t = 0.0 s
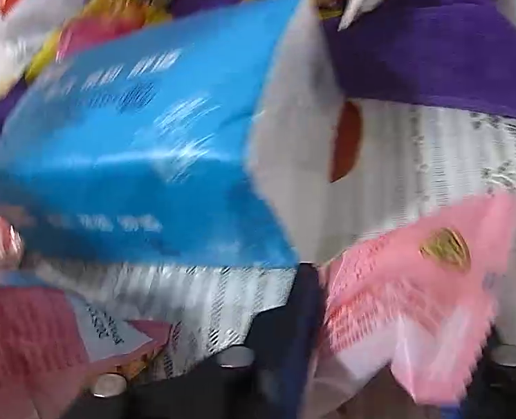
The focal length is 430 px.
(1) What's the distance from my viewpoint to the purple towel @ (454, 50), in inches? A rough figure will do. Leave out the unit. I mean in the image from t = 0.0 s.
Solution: 6
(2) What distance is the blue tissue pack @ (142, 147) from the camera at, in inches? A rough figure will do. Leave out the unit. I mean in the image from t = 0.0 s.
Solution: 5
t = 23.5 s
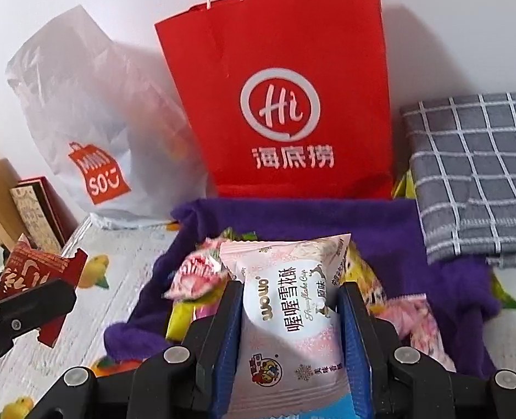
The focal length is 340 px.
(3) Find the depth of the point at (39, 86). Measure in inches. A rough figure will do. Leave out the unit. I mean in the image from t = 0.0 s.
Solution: 7
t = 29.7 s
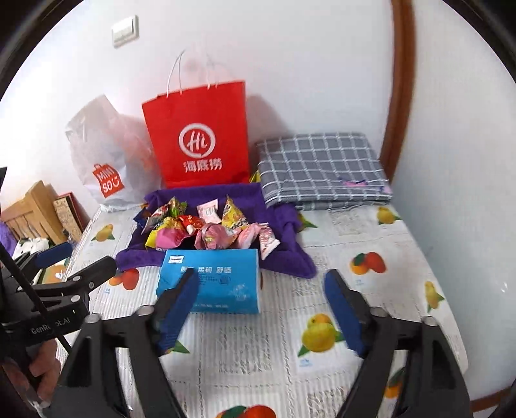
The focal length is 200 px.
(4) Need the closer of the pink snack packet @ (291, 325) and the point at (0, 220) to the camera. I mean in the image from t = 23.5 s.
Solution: pink snack packet @ (291, 325)
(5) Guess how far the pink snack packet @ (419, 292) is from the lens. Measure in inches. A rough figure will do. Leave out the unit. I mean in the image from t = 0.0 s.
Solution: 3
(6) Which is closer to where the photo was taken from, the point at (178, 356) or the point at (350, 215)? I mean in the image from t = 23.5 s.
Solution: point at (178, 356)
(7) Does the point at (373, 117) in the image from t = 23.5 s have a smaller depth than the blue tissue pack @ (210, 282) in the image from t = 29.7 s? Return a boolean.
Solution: False
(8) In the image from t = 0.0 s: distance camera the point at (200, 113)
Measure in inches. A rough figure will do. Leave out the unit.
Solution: 5
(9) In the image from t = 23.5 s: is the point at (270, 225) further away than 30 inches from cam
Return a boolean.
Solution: False
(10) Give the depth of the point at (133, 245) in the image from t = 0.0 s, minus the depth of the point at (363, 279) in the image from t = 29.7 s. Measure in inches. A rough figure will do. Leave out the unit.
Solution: -6
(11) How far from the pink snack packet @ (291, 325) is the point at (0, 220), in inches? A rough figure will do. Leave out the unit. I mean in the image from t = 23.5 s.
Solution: 39
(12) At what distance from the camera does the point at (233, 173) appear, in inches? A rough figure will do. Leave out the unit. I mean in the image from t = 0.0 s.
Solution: 4
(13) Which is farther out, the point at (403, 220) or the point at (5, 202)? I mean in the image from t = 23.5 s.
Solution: point at (5, 202)
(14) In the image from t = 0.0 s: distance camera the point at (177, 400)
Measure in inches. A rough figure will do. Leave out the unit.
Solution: 3
